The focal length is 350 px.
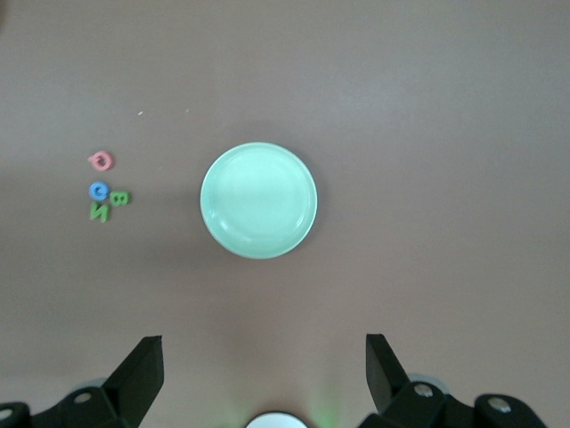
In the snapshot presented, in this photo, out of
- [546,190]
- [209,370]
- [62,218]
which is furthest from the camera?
[209,370]

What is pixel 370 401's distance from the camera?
0.69 metres

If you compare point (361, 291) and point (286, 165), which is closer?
point (286, 165)

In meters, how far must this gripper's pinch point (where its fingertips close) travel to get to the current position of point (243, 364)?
0.57

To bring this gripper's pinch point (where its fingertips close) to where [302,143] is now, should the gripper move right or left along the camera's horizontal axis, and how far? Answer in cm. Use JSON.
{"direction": "right", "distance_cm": 3.7}

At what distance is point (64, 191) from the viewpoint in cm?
62.1

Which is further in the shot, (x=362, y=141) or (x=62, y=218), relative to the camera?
(x=62, y=218)

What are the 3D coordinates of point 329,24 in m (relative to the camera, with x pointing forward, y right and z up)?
(0.545, 0.067, 0.303)

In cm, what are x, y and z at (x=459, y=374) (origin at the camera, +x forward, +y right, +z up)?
(66.4, 33.5, -30.8)

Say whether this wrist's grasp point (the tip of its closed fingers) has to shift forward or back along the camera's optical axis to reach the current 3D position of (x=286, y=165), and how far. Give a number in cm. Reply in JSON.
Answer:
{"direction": "forward", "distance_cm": 42.7}

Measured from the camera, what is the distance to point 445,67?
21.64 inches

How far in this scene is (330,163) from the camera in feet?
1.94

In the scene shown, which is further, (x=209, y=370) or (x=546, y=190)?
(x=209, y=370)

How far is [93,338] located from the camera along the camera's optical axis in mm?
682

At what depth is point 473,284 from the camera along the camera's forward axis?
0.62 meters

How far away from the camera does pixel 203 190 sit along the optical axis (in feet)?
1.93

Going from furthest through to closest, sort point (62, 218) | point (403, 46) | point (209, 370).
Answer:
point (209, 370)
point (62, 218)
point (403, 46)

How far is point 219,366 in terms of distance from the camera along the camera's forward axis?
68.3cm

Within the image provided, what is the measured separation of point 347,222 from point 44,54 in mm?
588

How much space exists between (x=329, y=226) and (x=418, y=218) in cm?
15.6

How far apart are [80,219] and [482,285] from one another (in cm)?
74.7

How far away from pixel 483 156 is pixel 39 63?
76.4 cm

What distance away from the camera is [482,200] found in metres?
0.59

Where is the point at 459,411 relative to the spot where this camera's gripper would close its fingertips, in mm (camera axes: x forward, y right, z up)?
(-63, 62, 2)

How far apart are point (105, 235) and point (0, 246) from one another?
0.692 ft

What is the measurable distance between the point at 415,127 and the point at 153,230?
49.3cm

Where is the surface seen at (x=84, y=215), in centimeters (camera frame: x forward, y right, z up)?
(62.9, -37.3, 0.0)
